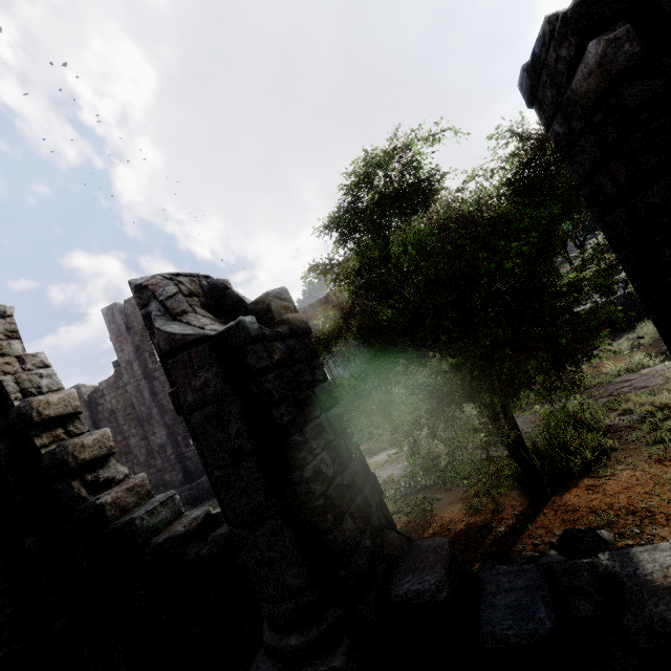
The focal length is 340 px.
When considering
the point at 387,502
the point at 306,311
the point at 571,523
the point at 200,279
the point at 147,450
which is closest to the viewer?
the point at 200,279

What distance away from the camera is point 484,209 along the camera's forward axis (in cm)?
432

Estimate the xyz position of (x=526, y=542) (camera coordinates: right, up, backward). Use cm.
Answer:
(342, -370, -599)

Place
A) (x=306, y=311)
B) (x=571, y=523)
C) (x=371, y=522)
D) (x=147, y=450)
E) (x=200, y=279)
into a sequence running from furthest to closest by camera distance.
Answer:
(x=147, y=450), (x=306, y=311), (x=571, y=523), (x=200, y=279), (x=371, y=522)

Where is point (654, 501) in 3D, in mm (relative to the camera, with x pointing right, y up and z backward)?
(5397, -2809, -5672)

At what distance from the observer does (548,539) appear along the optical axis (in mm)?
5844

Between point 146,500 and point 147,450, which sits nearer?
point 146,500

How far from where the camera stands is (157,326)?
349cm

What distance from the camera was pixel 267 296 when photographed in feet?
14.8

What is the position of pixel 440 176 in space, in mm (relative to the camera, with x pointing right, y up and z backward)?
(1765, 2661, -5621)

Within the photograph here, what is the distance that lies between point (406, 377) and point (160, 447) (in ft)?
74.4

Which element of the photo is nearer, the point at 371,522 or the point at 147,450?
the point at 371,522

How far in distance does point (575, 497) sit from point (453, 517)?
2.48 meters

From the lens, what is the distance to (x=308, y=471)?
3.29 m

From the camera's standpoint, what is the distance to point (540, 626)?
2.83m

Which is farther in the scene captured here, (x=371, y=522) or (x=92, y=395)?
(x=92, y=395)

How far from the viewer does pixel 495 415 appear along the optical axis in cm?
647

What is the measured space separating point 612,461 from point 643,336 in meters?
9.74

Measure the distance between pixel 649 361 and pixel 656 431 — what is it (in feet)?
17.5

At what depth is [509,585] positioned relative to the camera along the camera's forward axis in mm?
3350

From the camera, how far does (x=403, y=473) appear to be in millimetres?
11023

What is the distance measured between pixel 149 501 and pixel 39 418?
7.45ft

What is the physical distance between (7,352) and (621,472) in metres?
12.2
